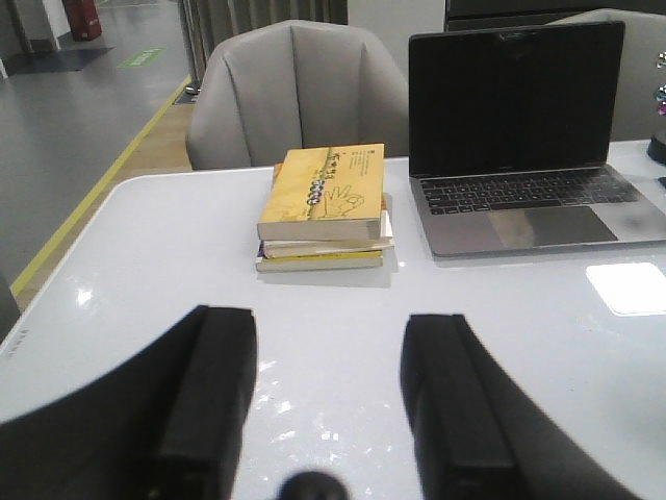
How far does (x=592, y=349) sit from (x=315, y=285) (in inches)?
11.34

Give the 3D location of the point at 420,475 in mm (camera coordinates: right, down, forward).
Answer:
(15, 43, 89)

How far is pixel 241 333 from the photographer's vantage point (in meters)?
0.103

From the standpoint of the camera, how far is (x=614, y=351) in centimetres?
47.8

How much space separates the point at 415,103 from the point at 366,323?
359mm

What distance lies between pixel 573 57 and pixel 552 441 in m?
0.764

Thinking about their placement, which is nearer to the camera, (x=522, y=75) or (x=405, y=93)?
(x=522, y=75)

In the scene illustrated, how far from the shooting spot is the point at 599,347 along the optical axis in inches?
19.05

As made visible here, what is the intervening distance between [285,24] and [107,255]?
66.8 cm

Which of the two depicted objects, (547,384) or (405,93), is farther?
(405,93)

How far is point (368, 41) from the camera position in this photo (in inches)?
42.54

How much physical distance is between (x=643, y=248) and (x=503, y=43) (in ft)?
1.069

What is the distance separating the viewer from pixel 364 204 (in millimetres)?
602

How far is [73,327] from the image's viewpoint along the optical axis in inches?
21.84

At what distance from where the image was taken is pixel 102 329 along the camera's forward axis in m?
0.549

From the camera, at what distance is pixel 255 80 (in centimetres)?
107.1

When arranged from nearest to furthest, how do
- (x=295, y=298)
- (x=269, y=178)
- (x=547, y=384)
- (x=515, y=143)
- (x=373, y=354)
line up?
(x=547, y=384), (x=373, y=354), (x=295, y=298), (x=515, y=143), (x=269, y=178)

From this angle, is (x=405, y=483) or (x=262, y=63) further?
(x=262, y=63)

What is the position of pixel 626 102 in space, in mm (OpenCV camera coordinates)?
(573, -243, 1006)

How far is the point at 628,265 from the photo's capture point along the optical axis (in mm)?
585

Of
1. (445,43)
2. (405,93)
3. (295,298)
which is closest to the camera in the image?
(295,298)

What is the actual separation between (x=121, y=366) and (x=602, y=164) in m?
0.827

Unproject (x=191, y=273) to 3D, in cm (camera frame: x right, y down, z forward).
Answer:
(-17.3, 5.7, 62.5)
